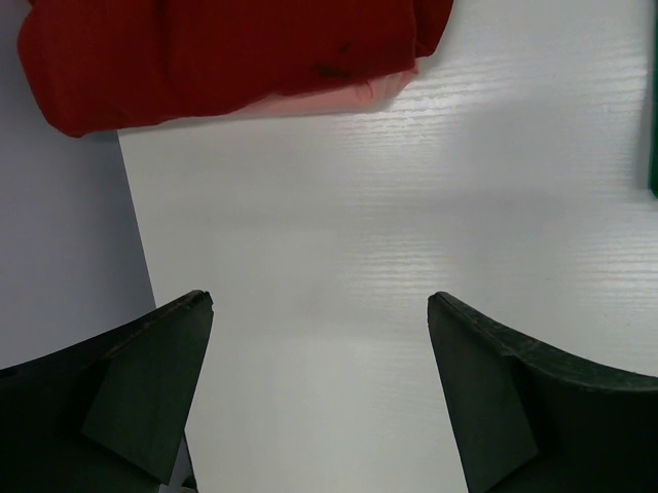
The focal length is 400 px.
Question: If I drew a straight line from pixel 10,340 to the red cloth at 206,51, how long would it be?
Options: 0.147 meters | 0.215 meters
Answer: 0.215 meters

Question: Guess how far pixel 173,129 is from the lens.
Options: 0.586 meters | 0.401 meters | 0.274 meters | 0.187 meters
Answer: 0.274 meters

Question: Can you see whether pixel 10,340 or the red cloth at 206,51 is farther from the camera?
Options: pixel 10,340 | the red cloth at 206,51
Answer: pixel 10,340

